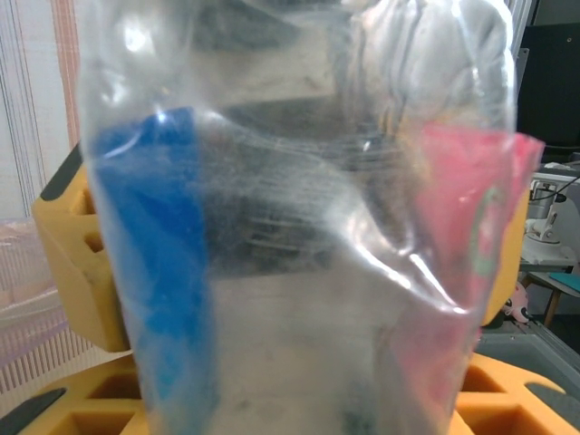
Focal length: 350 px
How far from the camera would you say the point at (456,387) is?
I'd say 64 millimetres.

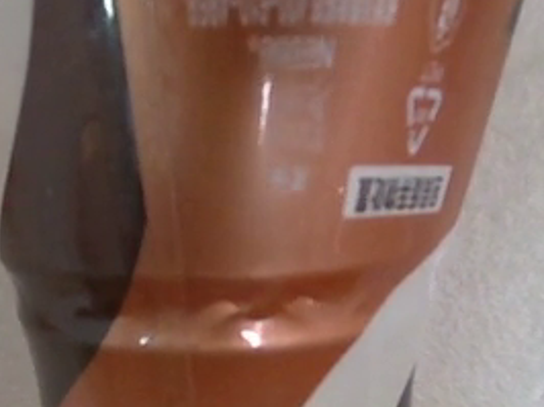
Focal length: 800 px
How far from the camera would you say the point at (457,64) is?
I'd say 53 millimetres.

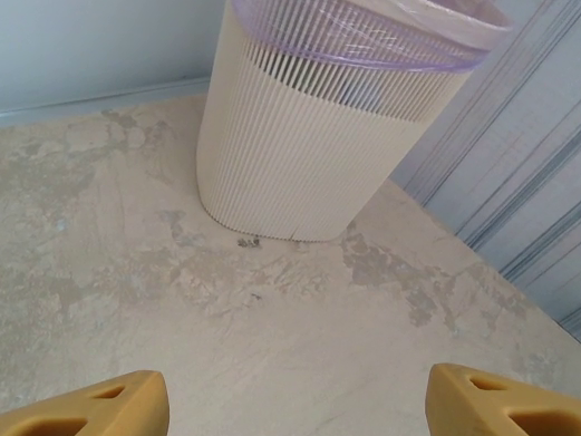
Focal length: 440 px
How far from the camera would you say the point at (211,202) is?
I'd say 495 millimetres.

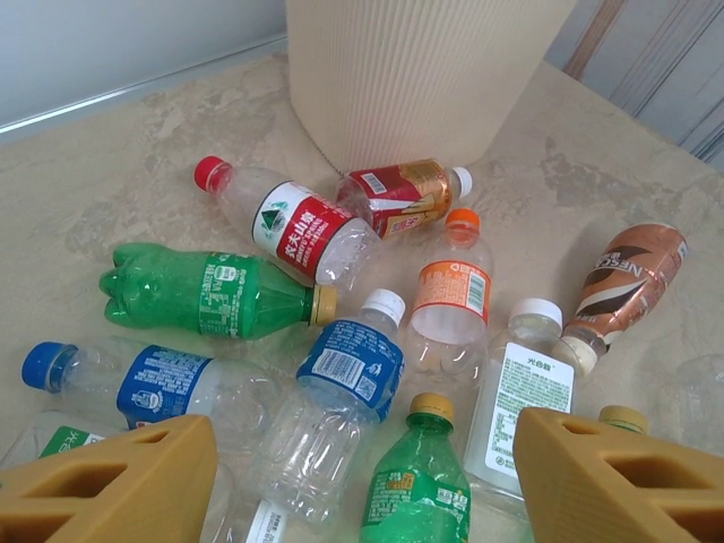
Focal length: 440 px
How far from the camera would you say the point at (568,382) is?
I'd say 314 millimetres.

